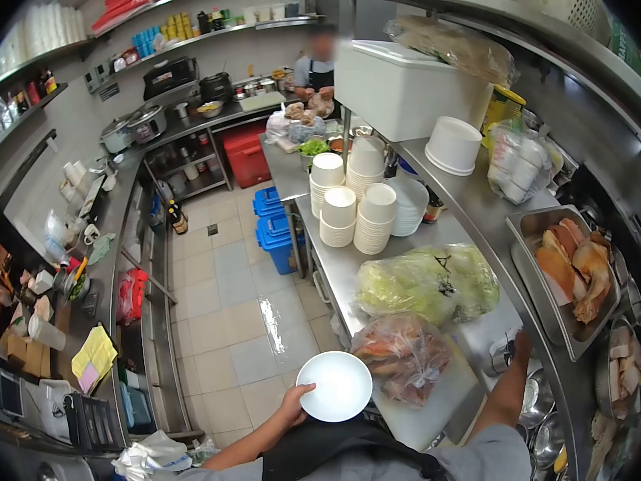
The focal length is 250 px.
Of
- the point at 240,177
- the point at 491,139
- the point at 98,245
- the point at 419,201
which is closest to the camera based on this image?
the point at 491,139

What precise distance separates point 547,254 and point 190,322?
1.99 m

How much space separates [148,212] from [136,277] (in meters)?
0.80

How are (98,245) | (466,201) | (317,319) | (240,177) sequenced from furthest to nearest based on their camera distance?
(240,177), (317,319), (98,245), (466,201)

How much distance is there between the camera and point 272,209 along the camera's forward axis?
1.63 m

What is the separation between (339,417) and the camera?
0.43m

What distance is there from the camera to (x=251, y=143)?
202.0cm

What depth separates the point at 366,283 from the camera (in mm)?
755

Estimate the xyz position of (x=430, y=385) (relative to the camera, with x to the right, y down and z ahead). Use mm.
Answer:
(320, 414, 571)

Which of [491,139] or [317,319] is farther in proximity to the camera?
[317,319]

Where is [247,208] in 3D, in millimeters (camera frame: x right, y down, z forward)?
(-682, -301, 2226)

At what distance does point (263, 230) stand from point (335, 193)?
2.678ft

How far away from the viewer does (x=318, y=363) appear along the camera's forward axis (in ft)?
1.64

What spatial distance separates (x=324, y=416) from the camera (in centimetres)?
43.2

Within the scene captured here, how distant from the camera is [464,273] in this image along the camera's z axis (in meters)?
0.75

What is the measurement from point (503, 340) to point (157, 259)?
7.465 feet

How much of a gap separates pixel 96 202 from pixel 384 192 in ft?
6.00

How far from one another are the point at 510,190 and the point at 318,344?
1.43m

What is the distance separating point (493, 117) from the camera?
1.563 ft

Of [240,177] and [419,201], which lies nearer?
[419,201]

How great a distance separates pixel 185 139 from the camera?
77.00 inches

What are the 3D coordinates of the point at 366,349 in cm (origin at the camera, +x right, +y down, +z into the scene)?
(12.5, 29.3, 61.4)
